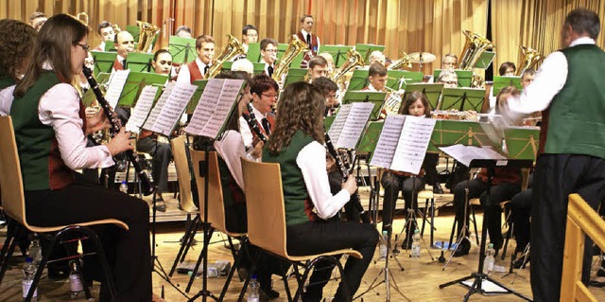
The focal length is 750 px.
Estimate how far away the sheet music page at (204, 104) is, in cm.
387.5
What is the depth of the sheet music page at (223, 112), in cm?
372.1
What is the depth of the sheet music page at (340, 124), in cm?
498.0
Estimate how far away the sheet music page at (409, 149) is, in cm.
441.8
